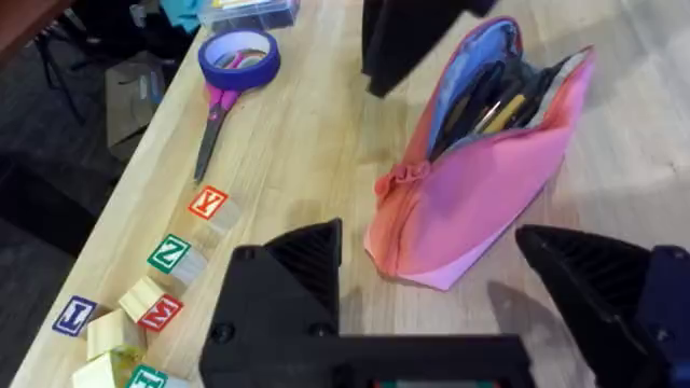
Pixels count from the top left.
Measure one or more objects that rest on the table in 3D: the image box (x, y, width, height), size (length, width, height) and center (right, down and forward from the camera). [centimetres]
- pink pencil case: [364, 17, 230, 273]; [22.5, 9.6, 10.1]; [10.7, -3.2, 29.8] cm

